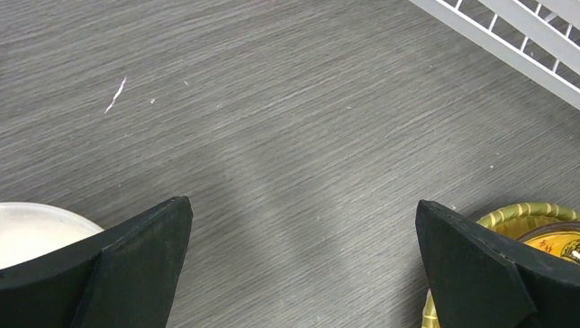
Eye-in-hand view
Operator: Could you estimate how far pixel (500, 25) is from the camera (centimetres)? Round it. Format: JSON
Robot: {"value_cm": 29}
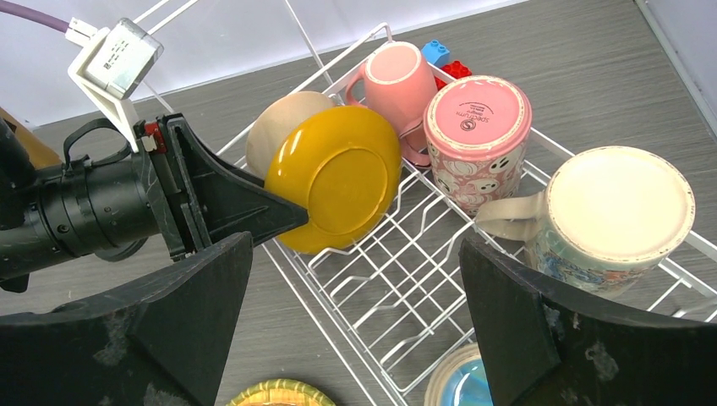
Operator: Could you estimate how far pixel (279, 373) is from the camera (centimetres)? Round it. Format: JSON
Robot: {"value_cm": 41}
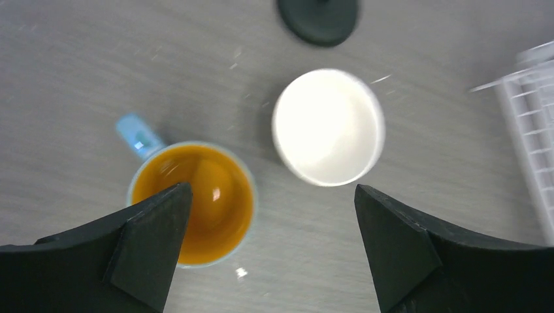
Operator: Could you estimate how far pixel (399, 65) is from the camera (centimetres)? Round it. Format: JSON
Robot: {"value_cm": 38}
